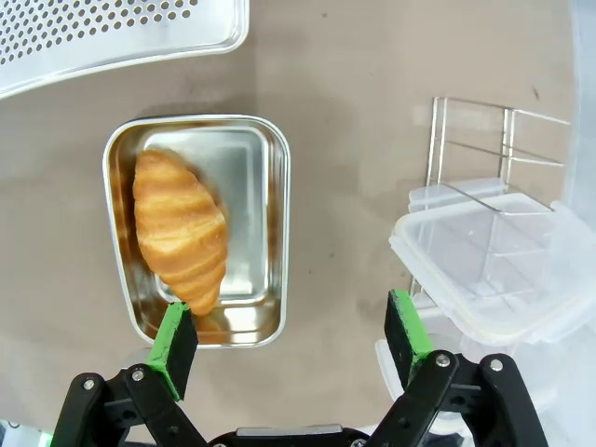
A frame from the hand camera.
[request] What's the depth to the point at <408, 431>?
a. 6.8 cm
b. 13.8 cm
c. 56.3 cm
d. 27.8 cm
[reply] a. 6.8 cm
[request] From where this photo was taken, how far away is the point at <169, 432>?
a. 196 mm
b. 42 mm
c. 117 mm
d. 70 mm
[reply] d. 70 mm
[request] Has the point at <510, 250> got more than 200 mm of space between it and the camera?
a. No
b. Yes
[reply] b. Yes
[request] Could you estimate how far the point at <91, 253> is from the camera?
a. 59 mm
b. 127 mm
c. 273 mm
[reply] c. 273 mm
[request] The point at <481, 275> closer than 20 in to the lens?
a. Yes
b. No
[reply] a. Yes
